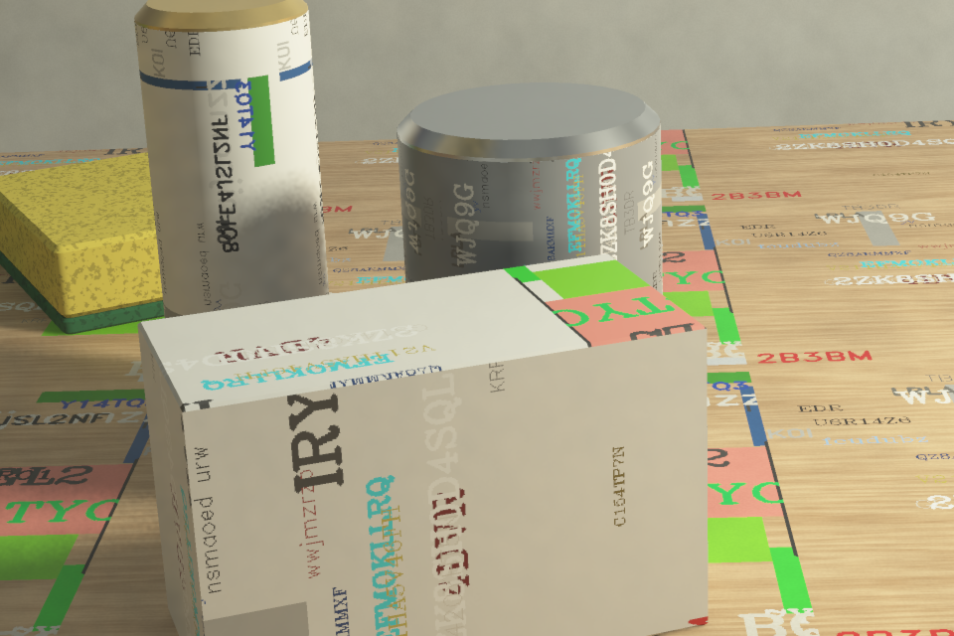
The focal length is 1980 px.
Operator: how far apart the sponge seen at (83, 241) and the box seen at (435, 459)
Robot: 29.5 cm.
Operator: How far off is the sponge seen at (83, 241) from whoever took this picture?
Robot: 71.6 cm.
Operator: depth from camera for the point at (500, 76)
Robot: 116.1 cm.
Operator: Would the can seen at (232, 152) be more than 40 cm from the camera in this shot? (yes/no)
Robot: Yes.
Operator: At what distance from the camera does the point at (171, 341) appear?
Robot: 47.6 cm.
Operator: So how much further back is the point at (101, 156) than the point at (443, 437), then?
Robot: 50.3 cm.
